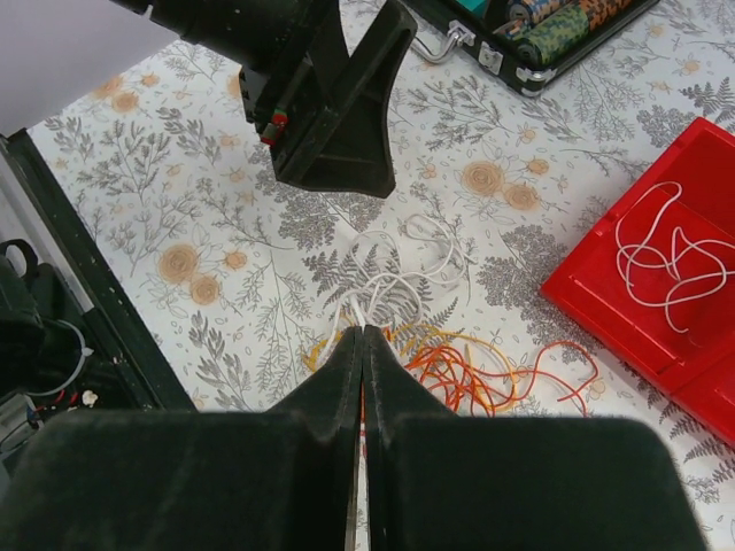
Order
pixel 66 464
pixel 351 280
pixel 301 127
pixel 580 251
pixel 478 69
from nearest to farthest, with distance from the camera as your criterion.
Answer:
1. pixel 66 464
2. pixel 301 127
3. pixel 580 251
4. pixel 351 280
5. pixel 478 69

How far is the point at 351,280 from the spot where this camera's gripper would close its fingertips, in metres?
0.260

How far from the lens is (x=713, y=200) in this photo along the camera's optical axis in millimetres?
381

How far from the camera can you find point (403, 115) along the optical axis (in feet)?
1.541

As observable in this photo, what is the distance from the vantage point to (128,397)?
0.381 metres

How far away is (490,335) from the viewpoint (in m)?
0.382

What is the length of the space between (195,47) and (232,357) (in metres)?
0.377

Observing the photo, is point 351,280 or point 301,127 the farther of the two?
point 351,280

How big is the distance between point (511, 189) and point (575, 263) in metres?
0.117

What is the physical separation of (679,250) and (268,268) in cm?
36.8

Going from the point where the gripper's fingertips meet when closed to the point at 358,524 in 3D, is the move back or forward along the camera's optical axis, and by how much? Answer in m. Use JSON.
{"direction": "back", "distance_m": 0.050}

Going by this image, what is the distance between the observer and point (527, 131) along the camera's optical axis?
1.483 feet

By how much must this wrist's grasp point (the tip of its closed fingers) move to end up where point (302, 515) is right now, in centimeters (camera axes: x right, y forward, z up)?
(-0.5, -10.6, -0.4)

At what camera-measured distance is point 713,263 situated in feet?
1.270

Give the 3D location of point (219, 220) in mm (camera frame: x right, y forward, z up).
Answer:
(-145, 440, 58)

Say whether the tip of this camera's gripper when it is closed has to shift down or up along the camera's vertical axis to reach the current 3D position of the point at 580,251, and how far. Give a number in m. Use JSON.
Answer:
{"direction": "up", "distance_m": 0.041}

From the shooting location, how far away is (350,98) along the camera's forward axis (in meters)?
0.207

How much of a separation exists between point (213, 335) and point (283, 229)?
0.387 ft

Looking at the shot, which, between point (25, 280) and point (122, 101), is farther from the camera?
point (122, 101)

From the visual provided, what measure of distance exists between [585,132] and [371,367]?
0.438 metres

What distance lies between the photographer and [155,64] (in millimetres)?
522

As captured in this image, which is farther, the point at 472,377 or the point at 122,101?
the point at 122,101

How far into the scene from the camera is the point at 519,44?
0.444 metres

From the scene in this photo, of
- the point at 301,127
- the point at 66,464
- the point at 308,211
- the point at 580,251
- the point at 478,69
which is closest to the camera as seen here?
the point at 66,464

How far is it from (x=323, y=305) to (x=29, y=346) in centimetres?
21.9

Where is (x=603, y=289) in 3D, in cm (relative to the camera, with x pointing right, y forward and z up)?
(20.2, 38.5, -0.8)

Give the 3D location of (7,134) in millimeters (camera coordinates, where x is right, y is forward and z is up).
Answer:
(-412, 509, 166)
